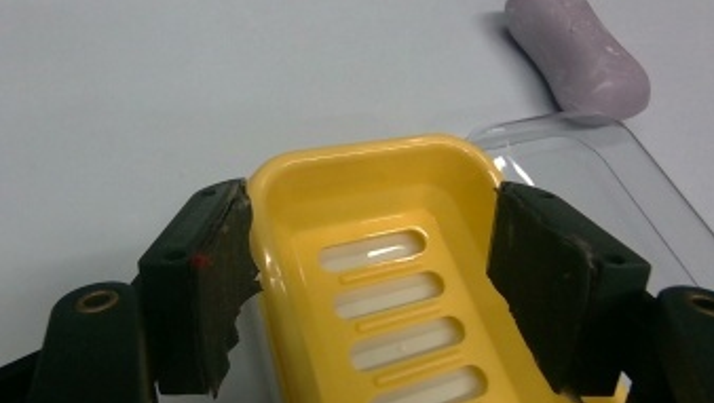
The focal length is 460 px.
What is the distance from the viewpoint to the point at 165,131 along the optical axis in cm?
18.6

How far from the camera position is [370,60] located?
24.0 cm

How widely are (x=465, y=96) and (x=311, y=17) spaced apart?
93 mm

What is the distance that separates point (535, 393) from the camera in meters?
0.154

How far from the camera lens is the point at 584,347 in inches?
3.04

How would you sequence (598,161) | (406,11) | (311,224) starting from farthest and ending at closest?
(406,11) > (598,161) > (311,224)

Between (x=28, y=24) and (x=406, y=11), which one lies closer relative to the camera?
(x=28, y=24)

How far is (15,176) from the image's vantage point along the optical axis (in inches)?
6.31

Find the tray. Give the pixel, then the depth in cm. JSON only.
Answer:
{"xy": [398, 296], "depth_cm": 16.8}

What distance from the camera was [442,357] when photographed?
0.523ft

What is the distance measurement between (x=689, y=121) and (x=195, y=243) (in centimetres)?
30.8

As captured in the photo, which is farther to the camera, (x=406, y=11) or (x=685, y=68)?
(x=685, y=68)

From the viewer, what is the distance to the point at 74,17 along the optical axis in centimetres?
20.7

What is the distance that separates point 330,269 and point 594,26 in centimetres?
19.8

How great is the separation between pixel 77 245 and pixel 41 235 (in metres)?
0.013

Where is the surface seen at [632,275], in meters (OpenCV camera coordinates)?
(0.042, 0.011, 0.073)

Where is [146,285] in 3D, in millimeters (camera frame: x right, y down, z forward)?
(-33, 13, 69)

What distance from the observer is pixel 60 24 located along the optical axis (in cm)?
20.2
